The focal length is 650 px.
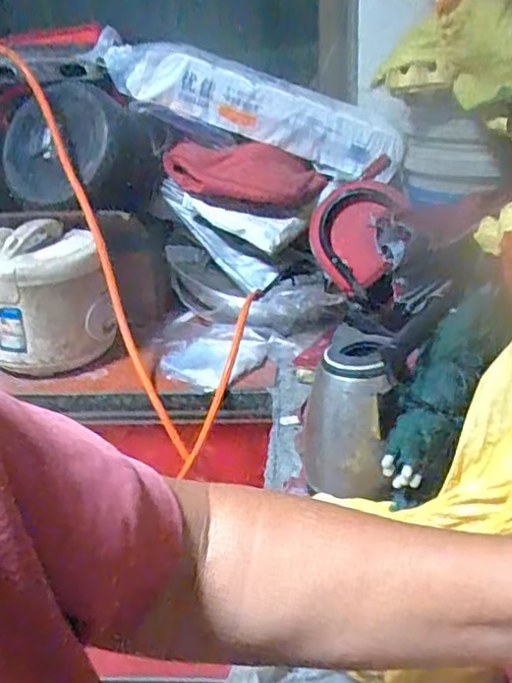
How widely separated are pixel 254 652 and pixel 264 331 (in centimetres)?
91.0

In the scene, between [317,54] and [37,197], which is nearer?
[37,197]

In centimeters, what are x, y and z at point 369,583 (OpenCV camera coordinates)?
(5.4, 11.4, 31.0)

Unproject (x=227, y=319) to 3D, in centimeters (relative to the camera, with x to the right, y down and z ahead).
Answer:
(-5.6, -4.3, 128.1)

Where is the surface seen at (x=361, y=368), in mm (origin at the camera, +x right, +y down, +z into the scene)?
(117, 30, 725)

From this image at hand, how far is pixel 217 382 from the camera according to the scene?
1.107 metres

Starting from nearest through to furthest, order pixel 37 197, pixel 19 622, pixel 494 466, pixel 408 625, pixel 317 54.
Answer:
1. pixel 19 622
2. pixel 408 625
3. pixel 494 466
4. pixel 37 197
5. pixel 317 54

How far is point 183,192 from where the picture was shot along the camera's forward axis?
49.73 inches

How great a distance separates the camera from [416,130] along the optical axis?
4.108 feet

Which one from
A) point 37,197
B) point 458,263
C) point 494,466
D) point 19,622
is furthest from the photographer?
point 37,197

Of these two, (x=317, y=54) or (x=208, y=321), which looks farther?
(x=317, y=54)

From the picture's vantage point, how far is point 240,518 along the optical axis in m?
0.341

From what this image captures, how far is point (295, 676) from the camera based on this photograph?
589 mm

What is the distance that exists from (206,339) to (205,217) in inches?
9.12

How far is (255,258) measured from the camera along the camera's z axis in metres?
1.257

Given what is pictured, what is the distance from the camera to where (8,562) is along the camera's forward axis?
244mm

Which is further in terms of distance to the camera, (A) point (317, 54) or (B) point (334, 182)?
(A) point (317, 54)

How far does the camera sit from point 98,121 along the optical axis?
120.6cm

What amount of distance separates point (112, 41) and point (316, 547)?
1219 millimetres

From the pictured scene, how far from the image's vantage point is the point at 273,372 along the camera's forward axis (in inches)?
44.71

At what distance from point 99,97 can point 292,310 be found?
545 mm

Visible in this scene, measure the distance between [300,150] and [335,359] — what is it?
68.0cm

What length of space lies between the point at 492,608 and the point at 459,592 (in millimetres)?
15
